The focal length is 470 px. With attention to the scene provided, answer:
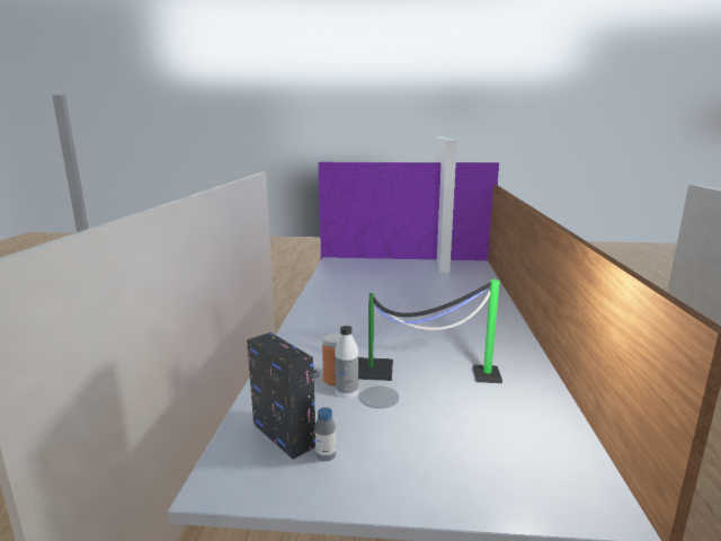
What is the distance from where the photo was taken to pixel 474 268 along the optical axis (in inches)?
90.33

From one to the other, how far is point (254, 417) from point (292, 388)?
21.4 cm

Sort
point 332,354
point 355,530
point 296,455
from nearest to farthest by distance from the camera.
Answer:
point 355,530 → point 296,455 → point 332,354

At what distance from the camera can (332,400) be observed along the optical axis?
3.929 ft

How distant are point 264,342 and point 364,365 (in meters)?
0.400

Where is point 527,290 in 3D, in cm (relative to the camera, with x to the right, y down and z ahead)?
(58.3, 6.9, 165.2)

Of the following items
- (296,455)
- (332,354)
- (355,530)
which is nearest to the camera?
(355,530)

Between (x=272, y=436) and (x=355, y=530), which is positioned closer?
(x=355, y=530)

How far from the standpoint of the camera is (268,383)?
1000 millimetres

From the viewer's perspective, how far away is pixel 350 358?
1.177m

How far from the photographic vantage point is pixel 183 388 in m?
1.537

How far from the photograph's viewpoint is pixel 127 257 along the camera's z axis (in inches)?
47.61

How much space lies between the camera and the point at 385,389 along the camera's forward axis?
1.240 meters

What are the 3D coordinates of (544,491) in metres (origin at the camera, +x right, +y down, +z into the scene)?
(0.349, 0.419, 0.897)

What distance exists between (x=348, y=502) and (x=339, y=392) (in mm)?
355

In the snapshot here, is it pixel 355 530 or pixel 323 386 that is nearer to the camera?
pixel 355 530

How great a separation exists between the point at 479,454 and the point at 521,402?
0.808 feet

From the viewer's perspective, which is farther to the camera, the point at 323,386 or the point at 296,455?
the point at 323,386

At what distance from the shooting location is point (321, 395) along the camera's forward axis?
1.223 m

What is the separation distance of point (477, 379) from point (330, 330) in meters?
0.538

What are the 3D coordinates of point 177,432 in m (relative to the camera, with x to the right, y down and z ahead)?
(-0.582, 0.514, 1.504)

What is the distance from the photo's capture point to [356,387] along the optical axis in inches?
47.76

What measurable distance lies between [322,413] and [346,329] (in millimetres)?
256
